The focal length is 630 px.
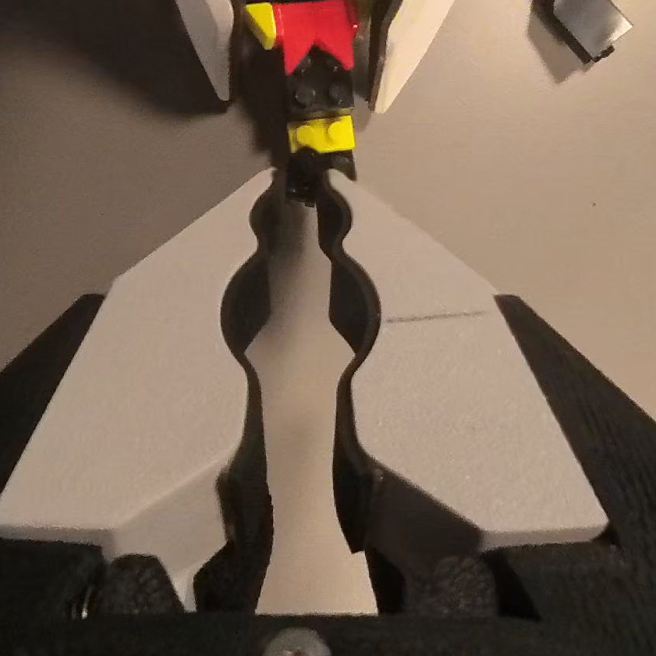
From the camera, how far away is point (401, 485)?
72 mm

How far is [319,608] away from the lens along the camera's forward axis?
0.175 m

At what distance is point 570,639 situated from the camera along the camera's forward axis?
57mm

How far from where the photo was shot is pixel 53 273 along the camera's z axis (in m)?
0.153

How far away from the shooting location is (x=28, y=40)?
144 millimetres

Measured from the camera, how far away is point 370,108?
157 mm
